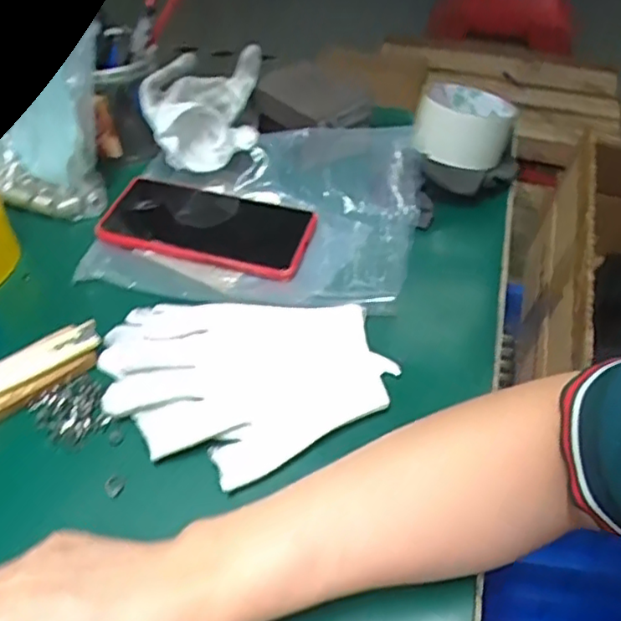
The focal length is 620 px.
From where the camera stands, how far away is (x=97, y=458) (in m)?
0.369

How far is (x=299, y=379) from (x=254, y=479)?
0.226 feet

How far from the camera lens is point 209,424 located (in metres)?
0.370

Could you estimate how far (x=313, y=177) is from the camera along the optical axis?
0.524m

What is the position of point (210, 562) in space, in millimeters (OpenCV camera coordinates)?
(-45, 115, 280)

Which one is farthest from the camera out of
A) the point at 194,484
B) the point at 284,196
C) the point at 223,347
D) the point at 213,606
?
the point at 284,196

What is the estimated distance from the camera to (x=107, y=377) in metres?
0.401

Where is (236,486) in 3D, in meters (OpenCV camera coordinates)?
(-0.042, 0.100, 0.349)

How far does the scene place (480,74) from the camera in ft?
6.838

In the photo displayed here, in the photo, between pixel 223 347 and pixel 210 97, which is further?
pixel 210 97

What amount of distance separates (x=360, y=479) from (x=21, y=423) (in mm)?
217

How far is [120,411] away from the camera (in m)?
0.380

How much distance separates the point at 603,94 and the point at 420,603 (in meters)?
2.147

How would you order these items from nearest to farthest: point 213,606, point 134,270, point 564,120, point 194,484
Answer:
1. point 213,606
2. point 194,484
3. point 134,270
4. point 564,120

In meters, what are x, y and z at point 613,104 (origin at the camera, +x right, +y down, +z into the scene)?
(1.016, -0.693, 2.066)

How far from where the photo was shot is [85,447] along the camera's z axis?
373 millimetres

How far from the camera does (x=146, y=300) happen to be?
44.4cm

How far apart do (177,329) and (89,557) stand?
17.1 centimetres

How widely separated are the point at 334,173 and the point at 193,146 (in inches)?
5.00

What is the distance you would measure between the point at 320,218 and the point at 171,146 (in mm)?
134

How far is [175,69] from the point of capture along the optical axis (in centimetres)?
54.3

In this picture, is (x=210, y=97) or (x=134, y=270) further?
(x=210, y=97)
